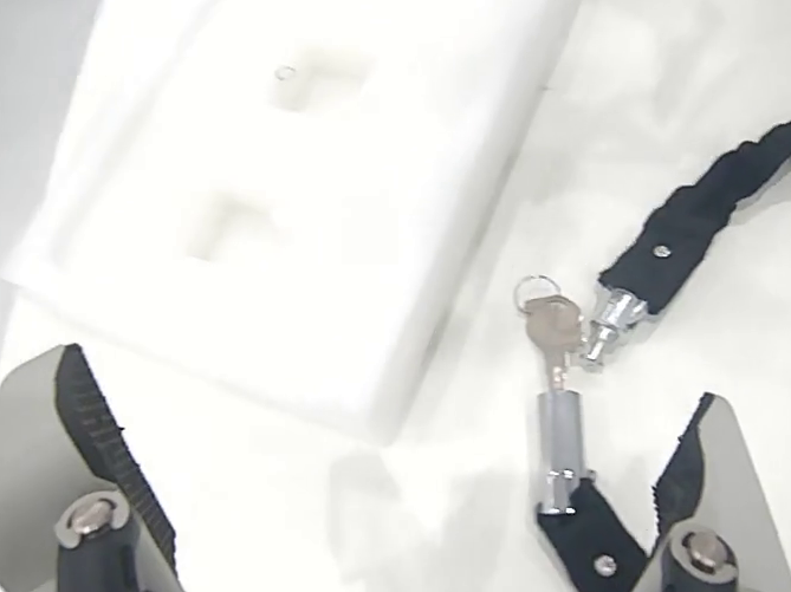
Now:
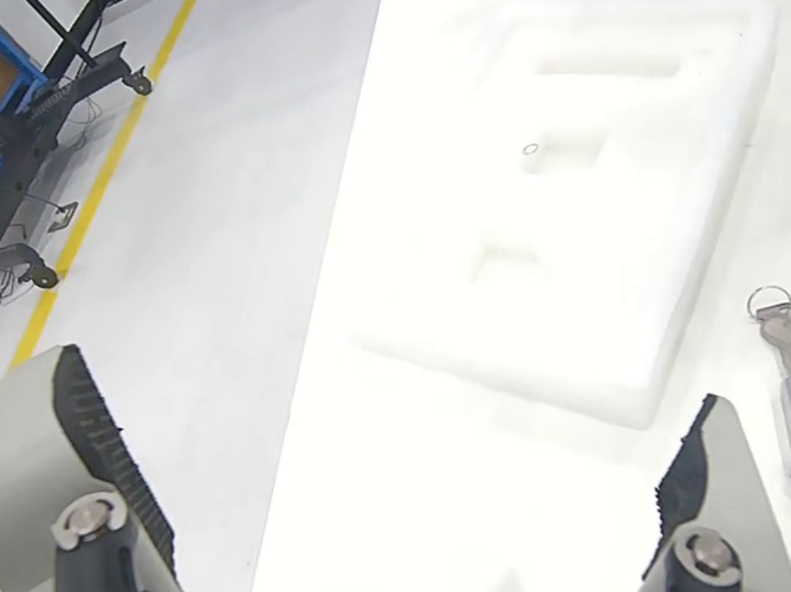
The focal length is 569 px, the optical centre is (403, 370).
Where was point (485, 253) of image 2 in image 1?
[215, 214]
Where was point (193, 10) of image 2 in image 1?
out of view
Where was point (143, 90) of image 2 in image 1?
out of view
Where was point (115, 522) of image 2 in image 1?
on the gripper
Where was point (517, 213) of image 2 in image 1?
[255, 162]
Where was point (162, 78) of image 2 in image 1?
out of view
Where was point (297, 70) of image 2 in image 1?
out of view
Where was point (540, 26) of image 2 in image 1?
out of view
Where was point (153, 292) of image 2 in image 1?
out of view
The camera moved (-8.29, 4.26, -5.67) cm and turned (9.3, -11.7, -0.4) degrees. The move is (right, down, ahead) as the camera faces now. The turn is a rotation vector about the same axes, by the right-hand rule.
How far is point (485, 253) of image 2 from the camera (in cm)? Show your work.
In image 1: (215, 214)
Lens distortion: small
Without the rotation = (215, 214) rotated by (-9.3, 11.7, 0.4) degrees = (342, 314)
Disparity in x = 342 − 485 = -143 px
Pixels from centre = 342 − 403 = -61 px
Depth = (focal length × move right − pixels from centre × move ahead) ÷ disparity = (569 × (-8.29) − (-61) × (-5.67)) ÷ (-143) = (-4717.01 − 345.87) ÷ (-143) = -5062.88 ÷ (-143) = 35.4 cm
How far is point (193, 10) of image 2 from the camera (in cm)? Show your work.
In image 1: out of view, so can't triangulate
Estimated depth ≈ 264.2 cm
